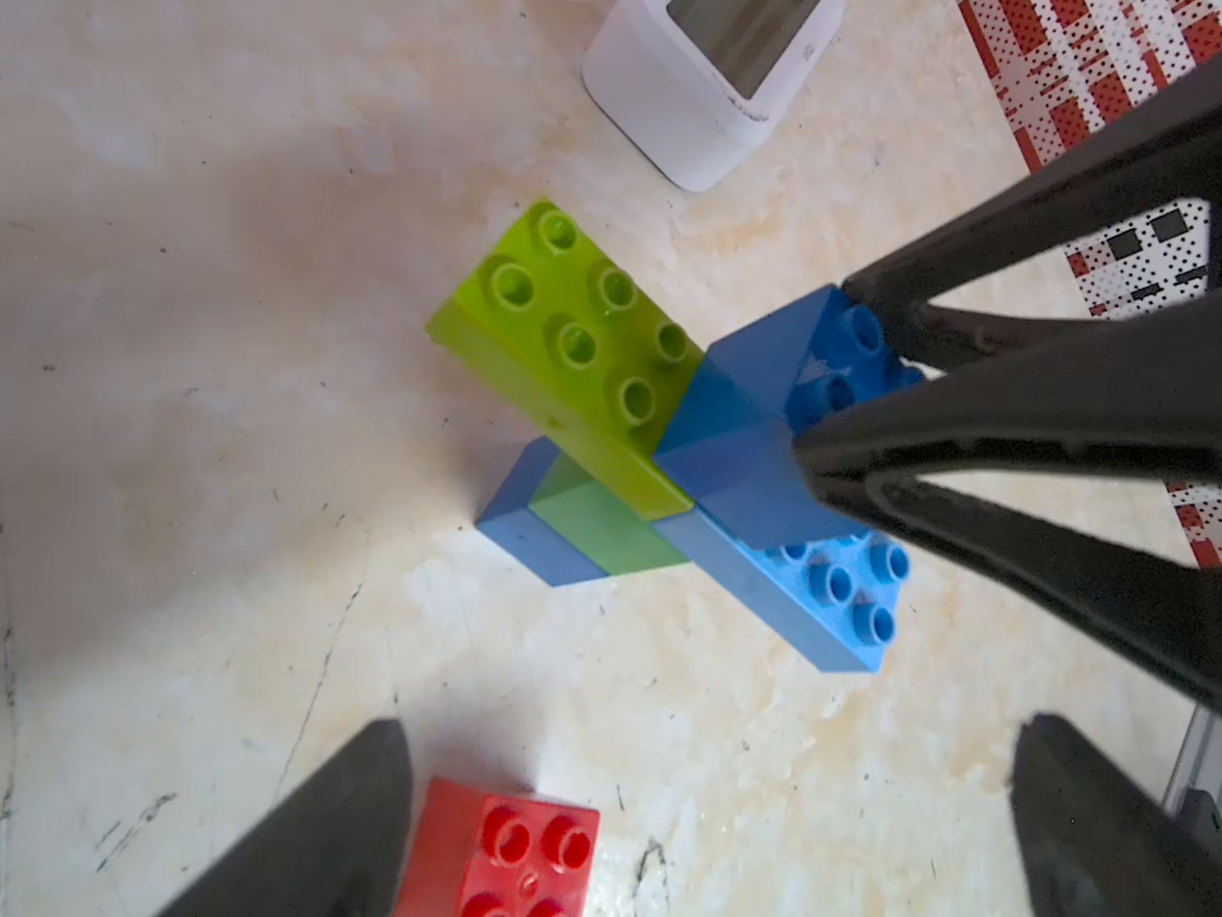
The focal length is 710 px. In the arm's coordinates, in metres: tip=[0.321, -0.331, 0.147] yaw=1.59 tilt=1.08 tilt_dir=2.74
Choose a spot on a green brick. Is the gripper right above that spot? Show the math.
Green brick: at (597, 526)
Going straight down, the gripper lands at: (410, 749)
Offset right in the image ≈ 0.022 m
Offset up in the image ≈ 0.048 m
Image right, in the arm's axes = (cos(yaw), sin(yaw)) = (cos(1.59), sin(1.59)) = (-0.019, 1.000)
Image up, in the arm's axes = (-sin(yaw), cos(yaw)) = (-1.000, -0.019)
Move = offset right · image right + offset up · image up = 0.022 · (-0.019, 1.000) + 0.048 · (-1.000, -0.019) = (-0.048, 0.021) m
New position = tip + move = (0.321, -0.331) + (-0.048, 0.021) = (0.273, -0.310) m
Distance to move = √((-0.048)² + 0.021²) = 0.052 m
Lined up (within 0.02 m)? 0.052 ≥ 0.02, so no
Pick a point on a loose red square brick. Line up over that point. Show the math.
Loose red square brick: at (498, 875)
Going straight down, the gripper lands at: (410, 749)
Offset right in the image ≈ 0.014 m
Offset up in the image ≈ -0.024 m
Image right, in the arm's axes = (cos(yaw), sin(yaw)) = (cos(1.59), sin(1.59)) = (-0.019, 1.000)
Image up, in the arm's axes = (-sin(yaw), cos(yaw)) = (-1.000, -0.019)
Move = offset right · image right + offset up · image up = 0.014 · (-0.019, 1.000) + (-0.024) · (-1.000, -0.019) = (0.024, 0.014) m
New position = tip + move = (0.321, -0.331) + (0.024, 0.014) = (0.345, -0.317) m
Distance to move = √(0.024² + 0.014²) = 0.028 m
Lined up before moving (within 0.02 m)? 0.028 ≥ 0.02, so no
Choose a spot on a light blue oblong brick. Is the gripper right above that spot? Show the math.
Light blue oblong brick: at (828, 595)
Going straight down, the gripper lands at: (410, 749)
Offset right in the image ≈ 0.058 m
Offset up in the image ≈ 0.029 m
Image right, in the arm's axes = (cos(yaw), sin(yaw)) = (cos(1.59), sin(1.59)) = (-0.019, 1.000)
Image up, in the arm's axes = (-sin(yaw), cos(yaw)) = (-1.000, -0.019)
Move = offset right · image right + offset up · image up = 0.058 · (-0.019, 1.000) + 0.029 · (-1.000, -0.019) = (-0.030, 0.057) m
New position = tip + move = (0.321, -0.331) + (-0.030, 0.057) = (0.291, -0.274) m
Distance to move = √((-0.030)² + 0.057²) = 0.064 m
Lined up (within 0.02 m)? 0.064 ≥ 0.02, so no
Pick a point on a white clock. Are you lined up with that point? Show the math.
White clock: at (713, 40)
Going straight down, the gripper lands at: (410, 749)
Offset right in the image ≈ 0.057 m
Offset up in the image ≈ 0.233 m
Image right, in the arm's axes = (cos(yaw), sin(yaw)) = (cos(1.59), sin(1.59)) = (-0.019, 1.000)
Image up, in the arm's axes = (-sin(yaw), cos(yaw)) = (-1.000, -0.019)
Move = offset right · image right + offset up · image up = 0.057 · (-0.019, 1.000) + 0.233 · (-1.000, -0.019) = (-0.234, 0.053) m
New position = tip + move = (0.321, -0.331) + (-0.234, 0.053) = (0.087, -0.278) m
Distance to move = √((-0.234)² + 0.053²) = 0.240 m
Lined up (within 0.02 m)? 0.240 ≥ 0.02, so no
